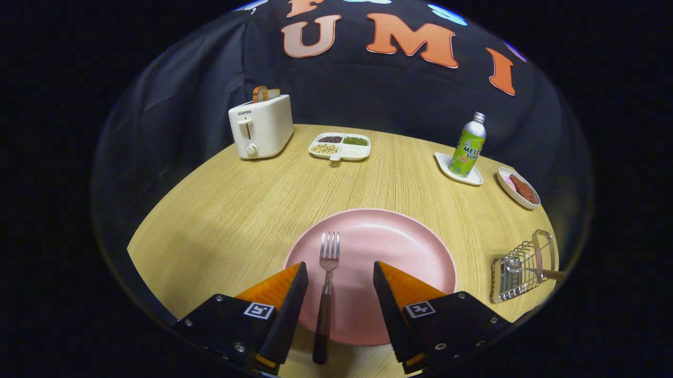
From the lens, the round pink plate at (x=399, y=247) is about 0.211 meters away.
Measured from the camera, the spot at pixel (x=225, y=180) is 0.332 meters away.
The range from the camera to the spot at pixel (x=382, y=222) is 0.238 meters.
